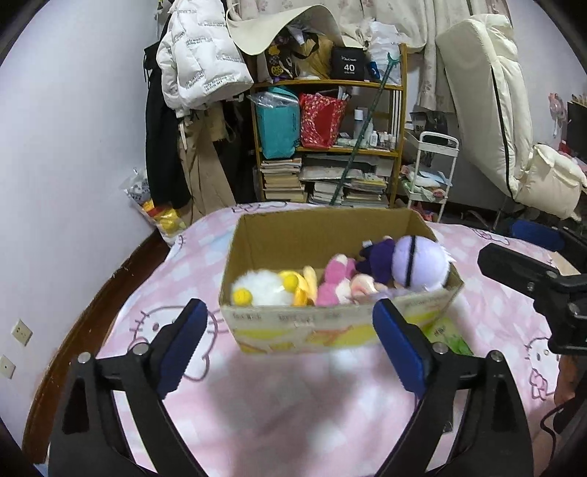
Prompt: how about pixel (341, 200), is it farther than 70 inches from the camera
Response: No

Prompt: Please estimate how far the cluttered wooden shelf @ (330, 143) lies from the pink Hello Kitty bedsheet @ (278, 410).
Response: 39.5 inches

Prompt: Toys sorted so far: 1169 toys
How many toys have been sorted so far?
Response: So far, 1169 toys have been sorted.

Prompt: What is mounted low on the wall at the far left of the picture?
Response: Electrical wall outlets are mounted there.

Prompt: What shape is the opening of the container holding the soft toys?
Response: It is rectangular.

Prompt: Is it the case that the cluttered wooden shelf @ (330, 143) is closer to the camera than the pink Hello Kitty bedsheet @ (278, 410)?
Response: No

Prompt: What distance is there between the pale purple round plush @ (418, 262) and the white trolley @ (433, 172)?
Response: 37.7 inches

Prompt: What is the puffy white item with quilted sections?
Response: It is a padded jacket.

